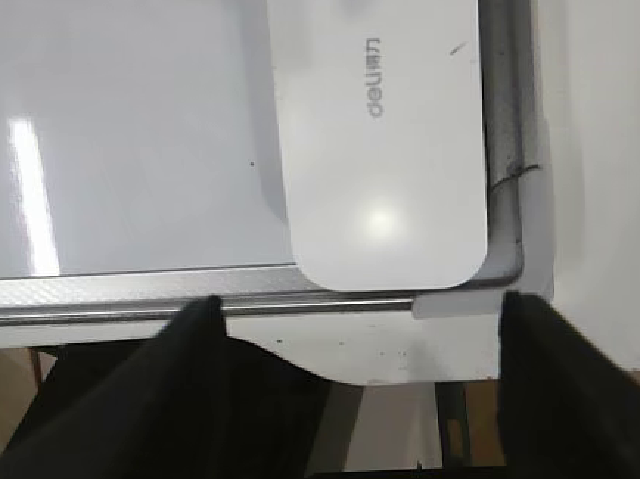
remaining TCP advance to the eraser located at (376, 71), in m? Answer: 0.104 metres
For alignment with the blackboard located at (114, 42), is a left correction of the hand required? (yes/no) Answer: yes
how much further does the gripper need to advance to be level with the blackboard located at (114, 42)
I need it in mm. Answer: 152 millimetres
